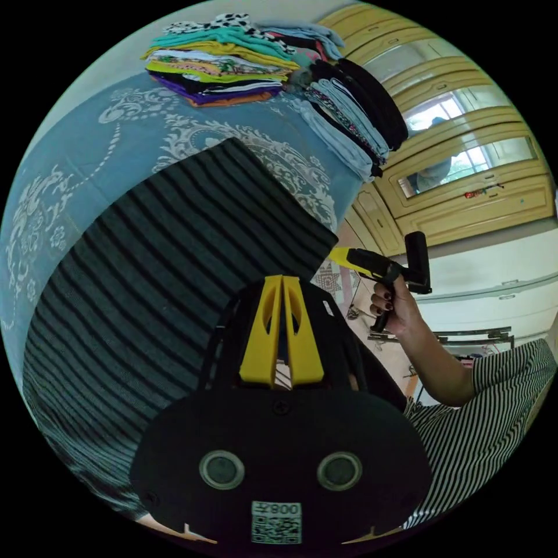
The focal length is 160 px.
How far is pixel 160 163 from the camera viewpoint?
216 mm

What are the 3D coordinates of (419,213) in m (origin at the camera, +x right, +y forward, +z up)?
(1.211, 1.057, 0.626)

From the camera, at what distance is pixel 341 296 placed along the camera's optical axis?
4.563ft

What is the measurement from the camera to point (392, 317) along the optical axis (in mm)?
265

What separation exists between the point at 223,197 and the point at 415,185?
59.43 inches

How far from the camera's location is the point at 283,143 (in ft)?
1.30

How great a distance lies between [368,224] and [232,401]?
1828 millimetres

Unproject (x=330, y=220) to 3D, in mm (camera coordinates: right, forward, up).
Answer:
(134, 432, 179)

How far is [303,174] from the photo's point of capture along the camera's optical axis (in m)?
0.41

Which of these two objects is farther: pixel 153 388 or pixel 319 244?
pixel 319 244

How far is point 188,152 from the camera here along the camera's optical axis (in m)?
0.25

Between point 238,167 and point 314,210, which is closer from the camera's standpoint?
point 238,167

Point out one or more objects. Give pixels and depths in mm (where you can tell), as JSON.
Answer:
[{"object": "black striped vest", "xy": [175, 261], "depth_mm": 198}, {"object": "blue-covered bed", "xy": [75, 168]}]

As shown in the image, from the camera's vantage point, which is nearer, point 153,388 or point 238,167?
point 153,388

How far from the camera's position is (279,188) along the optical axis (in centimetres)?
29.3

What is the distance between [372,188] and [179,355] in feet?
5.37

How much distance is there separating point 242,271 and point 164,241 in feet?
0.41

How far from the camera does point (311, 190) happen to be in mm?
415
